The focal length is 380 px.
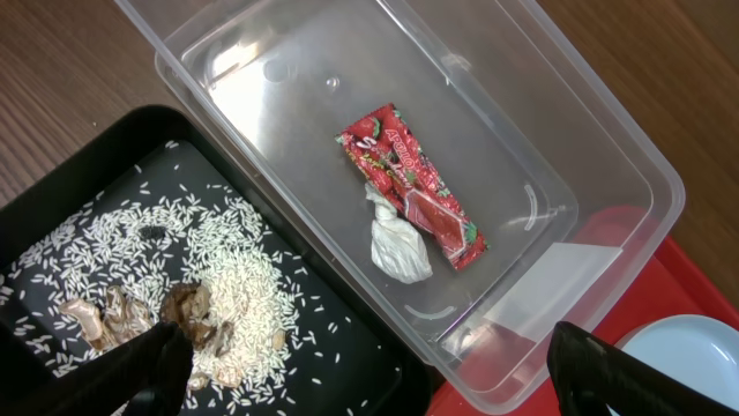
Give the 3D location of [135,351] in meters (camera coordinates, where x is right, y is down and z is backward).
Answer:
(-0.048, 0.029, -0.075)

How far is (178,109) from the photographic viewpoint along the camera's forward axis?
277mm

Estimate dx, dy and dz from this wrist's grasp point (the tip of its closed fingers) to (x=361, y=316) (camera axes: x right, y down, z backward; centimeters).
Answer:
(-0.6, 4.6, -18.3)

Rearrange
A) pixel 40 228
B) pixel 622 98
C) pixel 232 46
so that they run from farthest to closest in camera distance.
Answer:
1. pixel 622 98
2. pixel 232 46
3. pixel 40 228

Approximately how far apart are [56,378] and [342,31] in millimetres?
320

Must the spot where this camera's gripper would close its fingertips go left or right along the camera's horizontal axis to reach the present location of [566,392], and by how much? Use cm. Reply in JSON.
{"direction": "right", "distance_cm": 4.7}

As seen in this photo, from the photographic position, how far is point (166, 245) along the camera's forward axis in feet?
0.857

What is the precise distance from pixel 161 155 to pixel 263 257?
10.4cm

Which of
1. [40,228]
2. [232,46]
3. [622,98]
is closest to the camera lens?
[40,228]

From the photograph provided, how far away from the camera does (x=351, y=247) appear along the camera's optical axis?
0.283 meters

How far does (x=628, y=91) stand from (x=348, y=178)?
0.934ft

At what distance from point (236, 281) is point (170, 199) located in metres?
0.075

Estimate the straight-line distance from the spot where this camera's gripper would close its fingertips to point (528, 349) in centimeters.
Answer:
15.0

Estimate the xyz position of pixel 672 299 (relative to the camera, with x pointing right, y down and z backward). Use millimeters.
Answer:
(267, 80, -328)

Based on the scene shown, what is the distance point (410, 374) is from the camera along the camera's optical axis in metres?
0.276

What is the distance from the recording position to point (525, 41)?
24.2cm

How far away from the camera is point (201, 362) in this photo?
0.252 m

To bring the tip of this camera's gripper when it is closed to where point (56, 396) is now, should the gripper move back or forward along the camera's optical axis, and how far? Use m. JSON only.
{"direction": "back", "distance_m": 0.036}

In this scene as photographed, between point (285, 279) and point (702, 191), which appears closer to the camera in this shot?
point (285, 279)

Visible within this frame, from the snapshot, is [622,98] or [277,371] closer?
[277,371]

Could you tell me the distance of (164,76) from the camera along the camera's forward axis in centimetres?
27.5

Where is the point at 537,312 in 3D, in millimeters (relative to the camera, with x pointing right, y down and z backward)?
(104, 64, -232)

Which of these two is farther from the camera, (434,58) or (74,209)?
(434,58)

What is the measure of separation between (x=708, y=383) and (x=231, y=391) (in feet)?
1.284

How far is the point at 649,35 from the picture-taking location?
36.6 centimetres

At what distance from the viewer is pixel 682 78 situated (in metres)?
0.366

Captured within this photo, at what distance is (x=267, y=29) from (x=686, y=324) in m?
0.433
